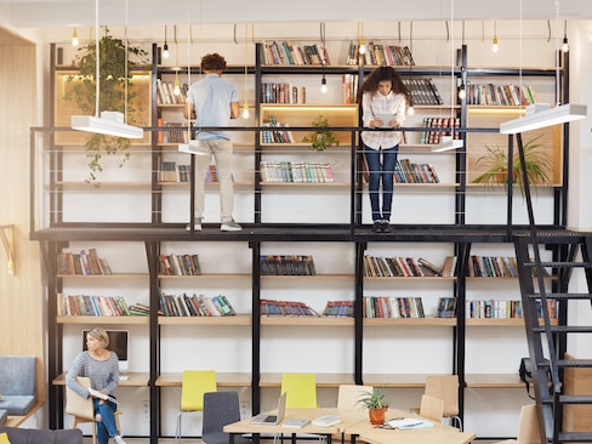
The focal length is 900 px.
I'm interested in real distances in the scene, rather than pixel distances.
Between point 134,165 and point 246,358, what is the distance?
238 centimetres

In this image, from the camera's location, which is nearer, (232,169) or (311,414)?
(311,414)

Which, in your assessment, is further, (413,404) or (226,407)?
(413,404)

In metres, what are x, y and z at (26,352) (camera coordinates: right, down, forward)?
(-2.75, 1.33, 9.12)

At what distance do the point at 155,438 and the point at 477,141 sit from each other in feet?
14.9

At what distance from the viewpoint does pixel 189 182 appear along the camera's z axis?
8912 millimetres

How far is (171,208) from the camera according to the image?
9551 mm

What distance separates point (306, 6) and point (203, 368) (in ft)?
12.9

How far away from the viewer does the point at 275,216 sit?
9.50 m

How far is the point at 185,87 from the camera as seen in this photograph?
938 cm

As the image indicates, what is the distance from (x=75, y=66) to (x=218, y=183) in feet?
6.34

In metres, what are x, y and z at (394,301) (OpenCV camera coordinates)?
(1.02, 0.82, 9.26)

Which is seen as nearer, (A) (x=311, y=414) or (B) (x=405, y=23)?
(A) (x=311, y=414)

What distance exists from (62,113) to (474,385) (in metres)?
5.12

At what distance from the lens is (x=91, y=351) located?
862cm

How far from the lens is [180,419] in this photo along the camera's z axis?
9.11m

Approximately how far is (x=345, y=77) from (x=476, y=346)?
3.16 m

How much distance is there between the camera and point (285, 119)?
30.9 ft

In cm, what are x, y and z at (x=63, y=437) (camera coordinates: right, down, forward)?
(-188, 174, 722)

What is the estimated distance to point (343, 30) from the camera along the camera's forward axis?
9520 millimetres

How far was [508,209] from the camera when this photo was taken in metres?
8.32
